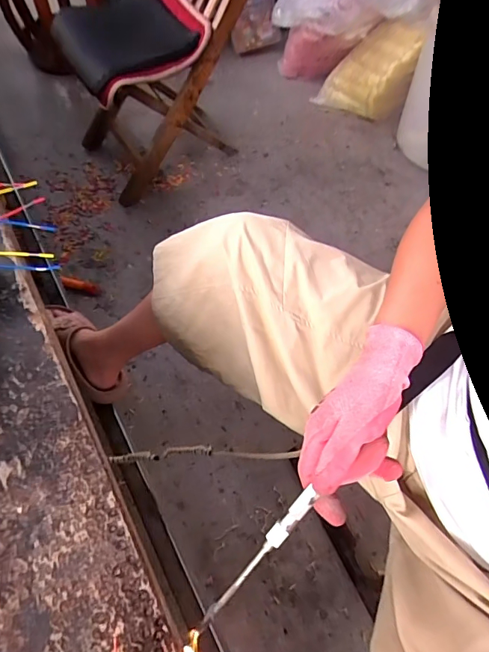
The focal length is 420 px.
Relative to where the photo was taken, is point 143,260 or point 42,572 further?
point 143,260

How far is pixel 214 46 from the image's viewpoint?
104.4 centimetres

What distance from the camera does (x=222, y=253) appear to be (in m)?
0.58

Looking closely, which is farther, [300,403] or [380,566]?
[380,566]

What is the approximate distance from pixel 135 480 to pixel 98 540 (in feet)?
1.38

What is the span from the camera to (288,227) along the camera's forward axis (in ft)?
1.91

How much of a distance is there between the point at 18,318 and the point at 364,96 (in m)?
1.33

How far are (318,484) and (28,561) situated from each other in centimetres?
24.1

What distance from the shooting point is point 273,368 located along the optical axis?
0.56 meters

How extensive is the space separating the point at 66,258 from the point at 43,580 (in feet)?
3.17

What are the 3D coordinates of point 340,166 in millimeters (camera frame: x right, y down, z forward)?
(306, -509, 1354)

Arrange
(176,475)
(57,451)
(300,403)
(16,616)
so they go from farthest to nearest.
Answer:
(176,475) → (300,403) → (57,451) → (16,616)

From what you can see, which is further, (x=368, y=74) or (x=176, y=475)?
(x=368, y=74)

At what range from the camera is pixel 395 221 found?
4.122 feet

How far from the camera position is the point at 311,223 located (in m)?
1.25

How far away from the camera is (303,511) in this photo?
33.0 centimetres

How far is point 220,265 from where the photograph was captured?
1.910ft

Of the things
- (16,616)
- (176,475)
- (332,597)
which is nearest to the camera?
(16,616)

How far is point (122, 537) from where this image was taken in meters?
0.35

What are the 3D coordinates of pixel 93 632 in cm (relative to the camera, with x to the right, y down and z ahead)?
(-11.2, 22.9, 31.7)

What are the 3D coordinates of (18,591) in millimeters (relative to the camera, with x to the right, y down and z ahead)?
(-176, 207, 331)

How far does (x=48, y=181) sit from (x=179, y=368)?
28.57 inches

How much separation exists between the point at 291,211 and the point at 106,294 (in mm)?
588
